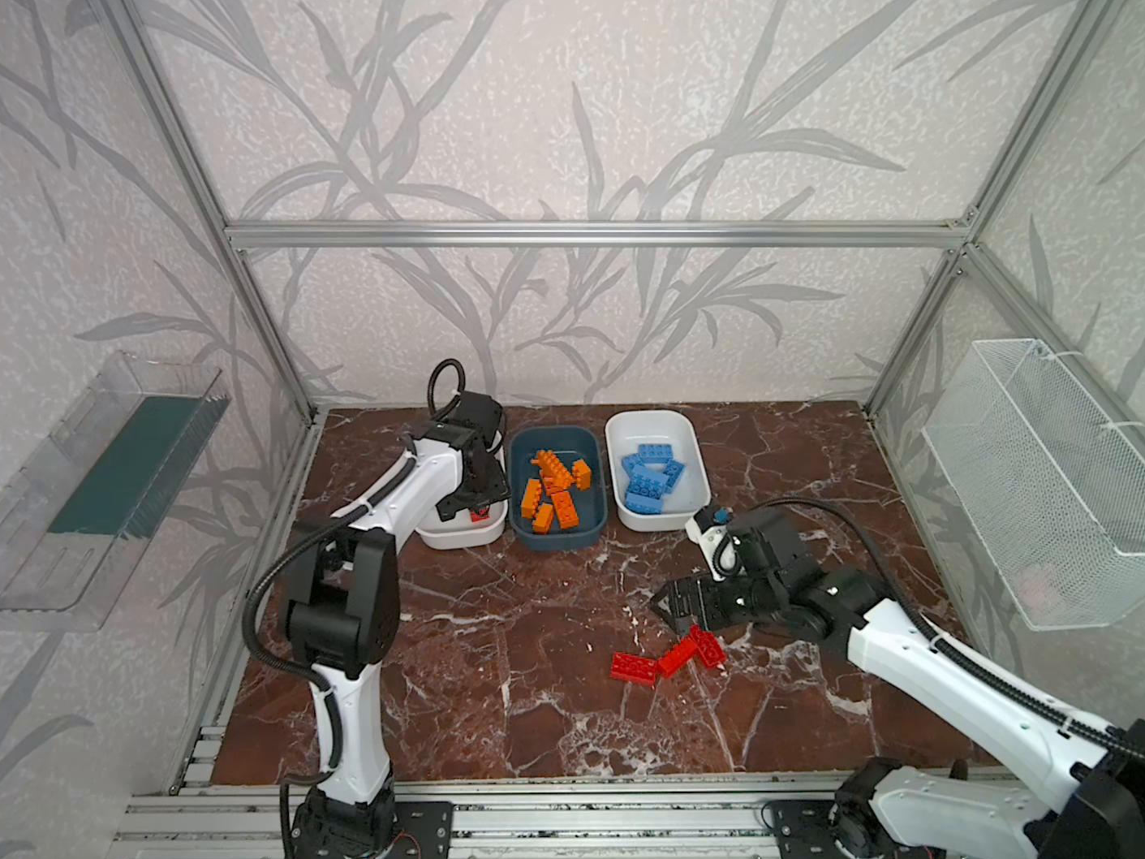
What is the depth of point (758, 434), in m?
1.190
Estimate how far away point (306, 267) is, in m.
1.024
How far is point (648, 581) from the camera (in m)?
0.980
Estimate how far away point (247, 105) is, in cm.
83.1
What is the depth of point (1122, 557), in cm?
60.0
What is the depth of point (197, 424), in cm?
72.3
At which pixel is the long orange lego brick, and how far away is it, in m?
(551, 468), 1.084 m
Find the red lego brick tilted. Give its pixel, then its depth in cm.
(672, 662), 87.4 cm
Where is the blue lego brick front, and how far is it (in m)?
(673, 469), 1.091 m
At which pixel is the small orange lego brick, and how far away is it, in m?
(580, 473), 1.070 m
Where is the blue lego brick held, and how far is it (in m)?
(649, 454), 1.131 m
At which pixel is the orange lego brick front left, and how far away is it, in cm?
(566, 511), 104.4 cm
